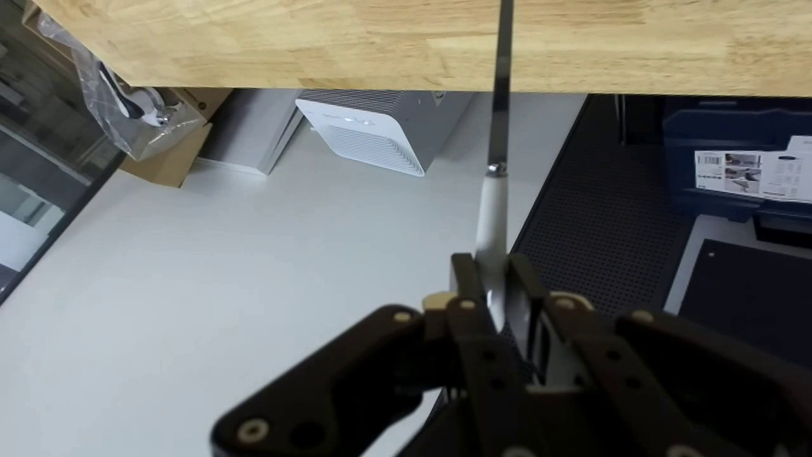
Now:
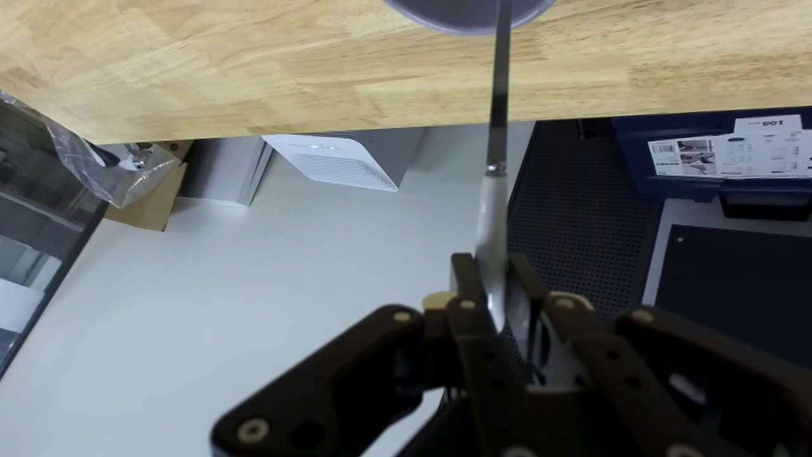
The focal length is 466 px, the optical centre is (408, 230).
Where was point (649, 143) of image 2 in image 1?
[696, 153]
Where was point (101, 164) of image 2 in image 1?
[125, 114]
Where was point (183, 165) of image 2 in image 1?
[207, 125]
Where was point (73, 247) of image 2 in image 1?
[79, 199]
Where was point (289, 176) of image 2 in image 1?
[314, 149]
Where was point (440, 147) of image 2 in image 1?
[474, 135]
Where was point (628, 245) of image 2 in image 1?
[654, 256]
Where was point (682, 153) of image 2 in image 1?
[728, 167]
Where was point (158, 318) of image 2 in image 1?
[161, 274]
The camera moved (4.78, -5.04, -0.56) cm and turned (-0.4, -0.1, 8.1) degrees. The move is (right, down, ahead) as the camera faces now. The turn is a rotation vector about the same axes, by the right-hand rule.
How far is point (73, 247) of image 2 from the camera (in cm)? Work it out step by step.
Match in image 1: (79, 199)
Lens distortion: small
Corrected for the turn = (79, 199) rotated by (0.4, 0.1, -8.1) degrees = (79, 242)
Parallax in x = 79 - 73 = 6 px, too small to triangulate
Depth ~ 244.5 cm
